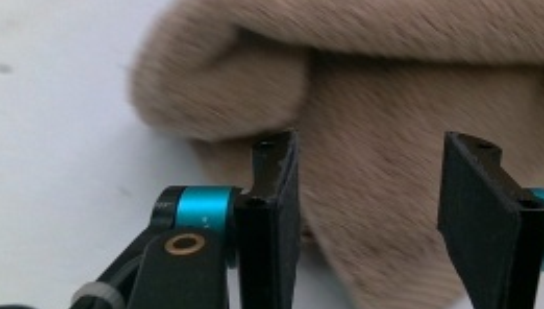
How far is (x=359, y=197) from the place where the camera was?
0.163m

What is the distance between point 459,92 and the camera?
0.561 feet

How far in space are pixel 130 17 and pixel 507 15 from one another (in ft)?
0.614

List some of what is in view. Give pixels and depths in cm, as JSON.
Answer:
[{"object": "towel", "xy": [467, 32], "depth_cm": 15.0}]

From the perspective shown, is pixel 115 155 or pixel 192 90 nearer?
pixel 192 90

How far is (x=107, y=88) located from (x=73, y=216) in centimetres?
6.5

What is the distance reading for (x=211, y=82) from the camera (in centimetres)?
16.0

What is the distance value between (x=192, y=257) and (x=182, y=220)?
0.014 m

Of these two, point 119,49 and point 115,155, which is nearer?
point 115,155

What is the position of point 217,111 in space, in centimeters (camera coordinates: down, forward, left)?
(-1.5, 16.1, 1.8)

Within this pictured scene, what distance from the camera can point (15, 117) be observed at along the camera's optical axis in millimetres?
216

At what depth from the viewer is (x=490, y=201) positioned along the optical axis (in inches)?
3.04

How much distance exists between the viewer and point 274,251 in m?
0.078

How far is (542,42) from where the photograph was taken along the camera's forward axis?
15.0 centimetres

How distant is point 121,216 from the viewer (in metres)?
0.183

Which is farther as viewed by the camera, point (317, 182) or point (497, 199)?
point (317, 182)

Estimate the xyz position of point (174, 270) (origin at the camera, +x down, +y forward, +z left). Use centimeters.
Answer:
(1.7, 6.9, 1.4)

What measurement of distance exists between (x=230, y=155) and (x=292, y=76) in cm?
4.1
